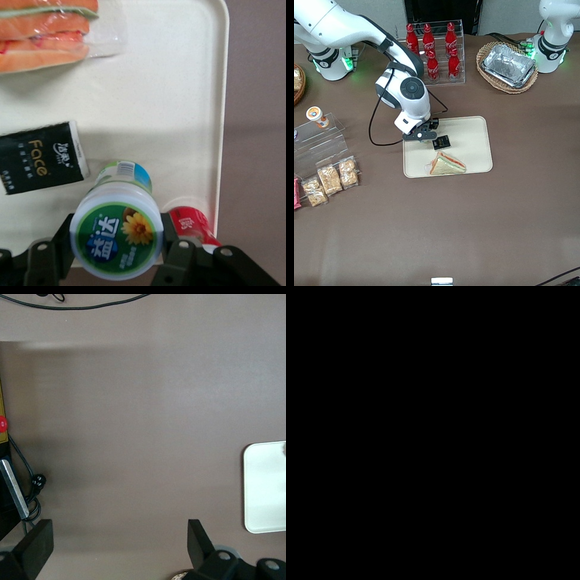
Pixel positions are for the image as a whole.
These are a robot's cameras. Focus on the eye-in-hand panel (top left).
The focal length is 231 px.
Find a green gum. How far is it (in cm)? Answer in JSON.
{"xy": [117, 239], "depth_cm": 12.8}
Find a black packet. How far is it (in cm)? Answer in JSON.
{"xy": [38, 156], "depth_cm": 19.5}
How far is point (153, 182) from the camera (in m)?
0.234
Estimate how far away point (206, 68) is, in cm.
21.1
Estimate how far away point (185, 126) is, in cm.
22.2
